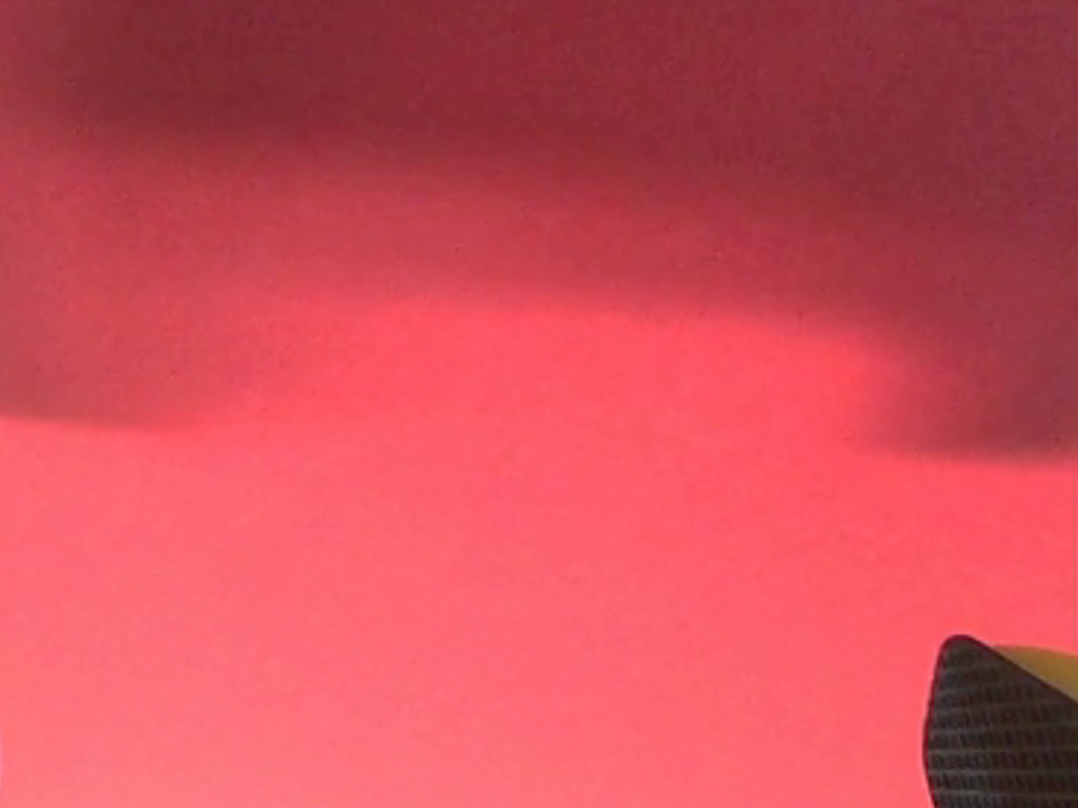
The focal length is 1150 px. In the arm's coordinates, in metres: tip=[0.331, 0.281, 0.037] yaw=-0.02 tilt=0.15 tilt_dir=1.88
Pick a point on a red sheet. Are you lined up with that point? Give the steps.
Red sheet: pixel (442, 148)
Where the gripper would land: (471, 542)
Offset right in the image ~ -0.003 m
Offset up in the image ~ 0.040 m
Image right, in the arm's axes = (cos(yaw), sin(yaw)) = (cos(-0.02), sin(-0.02)) = (1.000, -0.020)
Image up, in the arm's axes = (-sin(yaw), cos(yaw)) = (0.020, 1.000)
Move = offset right * image right + offset up * image up = -0.003 * (1.000, -0.020) + 0.040 * (0.020, 1.000) = (-0.002, 0.040) m
Goal = tip + move = (0.331, 0.281) + (-0.002, 0.040) = (0.329, 0.321) m
Length of the move = sqrt((-0.002)**2 + 0.040**2) = 0.040 m
Lined up (within 0.02 m)? 0.040 >= 0.02, so no
